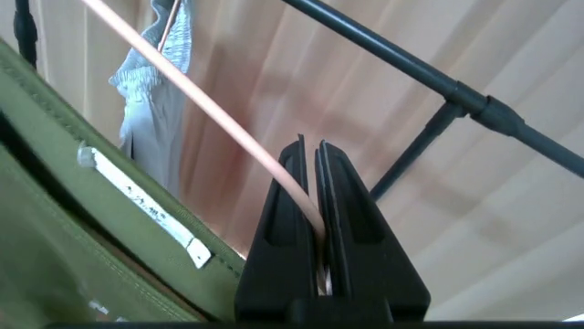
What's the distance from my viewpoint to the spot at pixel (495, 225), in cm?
The depth is 75.1 cm.
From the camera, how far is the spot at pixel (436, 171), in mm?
It's roughly 726 mm from the lens.
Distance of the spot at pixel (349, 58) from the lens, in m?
About 0.641 m from the camera.
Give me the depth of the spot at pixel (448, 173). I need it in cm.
Around 71.7 cm.
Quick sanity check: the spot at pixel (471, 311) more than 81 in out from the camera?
No.
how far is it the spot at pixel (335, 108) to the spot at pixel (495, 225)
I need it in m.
About 0.505 m, straight-line.
